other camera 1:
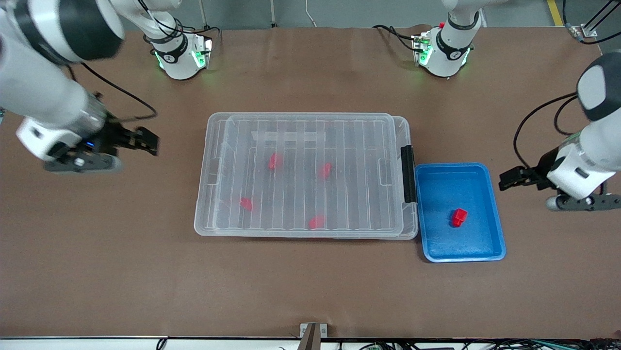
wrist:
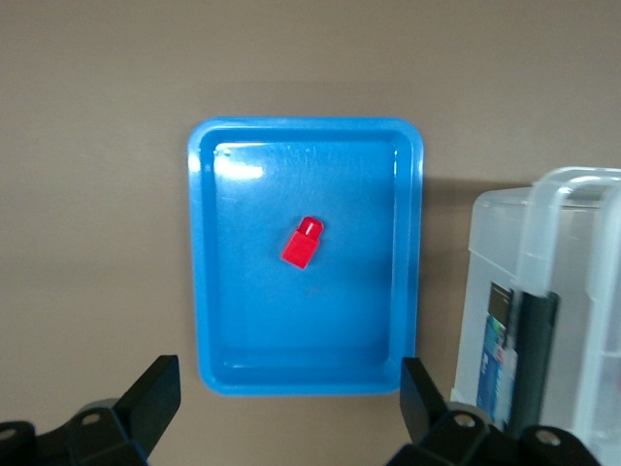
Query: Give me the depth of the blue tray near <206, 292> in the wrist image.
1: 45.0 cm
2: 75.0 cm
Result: 1: 45.0 cm
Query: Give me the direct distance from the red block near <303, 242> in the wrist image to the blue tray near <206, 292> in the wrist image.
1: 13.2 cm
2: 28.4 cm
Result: 1: 13.2 cm
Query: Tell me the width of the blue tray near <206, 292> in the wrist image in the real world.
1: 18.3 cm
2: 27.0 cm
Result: 2: 27.0 cm
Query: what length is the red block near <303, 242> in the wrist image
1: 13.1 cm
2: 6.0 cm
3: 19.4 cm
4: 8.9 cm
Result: 2: 6.0 cm
